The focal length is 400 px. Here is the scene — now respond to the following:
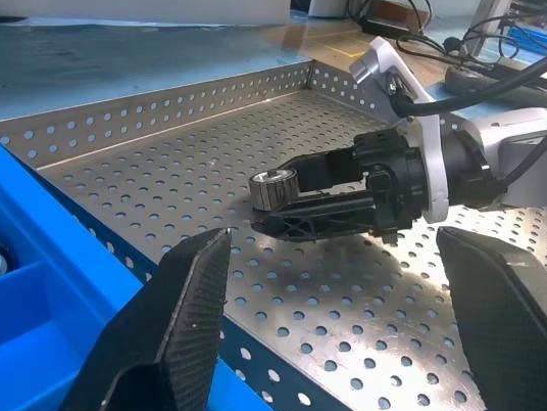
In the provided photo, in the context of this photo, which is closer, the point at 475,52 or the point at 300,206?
the point at 300,206

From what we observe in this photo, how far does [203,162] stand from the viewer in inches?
12.66

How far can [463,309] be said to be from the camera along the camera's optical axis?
9.0 cm

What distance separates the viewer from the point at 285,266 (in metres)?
0.24

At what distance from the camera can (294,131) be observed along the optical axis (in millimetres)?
409

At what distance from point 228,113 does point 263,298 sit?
244mm

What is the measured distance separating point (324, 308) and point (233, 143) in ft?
0.61

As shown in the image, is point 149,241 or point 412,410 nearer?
point 412,410

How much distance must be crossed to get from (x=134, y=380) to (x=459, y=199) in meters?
0.21

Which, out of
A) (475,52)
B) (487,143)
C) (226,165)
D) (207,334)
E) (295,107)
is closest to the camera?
(207,334)

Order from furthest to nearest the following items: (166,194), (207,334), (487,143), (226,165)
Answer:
(226,165) → (166,194) → (487,143) → (207,334)

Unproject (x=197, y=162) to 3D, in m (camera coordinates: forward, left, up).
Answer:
(0.320, 0.059, 0.034)

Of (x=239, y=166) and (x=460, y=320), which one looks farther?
(x=239, y=166)

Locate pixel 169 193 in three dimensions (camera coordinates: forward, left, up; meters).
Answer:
(0.276, 0.070, 0.008)

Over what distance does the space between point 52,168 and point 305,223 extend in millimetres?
176

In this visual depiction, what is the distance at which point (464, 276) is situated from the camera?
89 mm

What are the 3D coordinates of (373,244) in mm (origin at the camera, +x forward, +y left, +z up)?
(278, -70, -28)

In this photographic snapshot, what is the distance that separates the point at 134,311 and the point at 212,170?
0.815ft

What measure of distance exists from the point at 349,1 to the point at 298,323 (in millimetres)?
1010

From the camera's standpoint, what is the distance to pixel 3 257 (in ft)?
0.57

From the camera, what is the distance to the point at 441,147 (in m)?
0.23

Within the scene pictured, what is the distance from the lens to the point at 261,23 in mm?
789

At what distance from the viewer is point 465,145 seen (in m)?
0.23
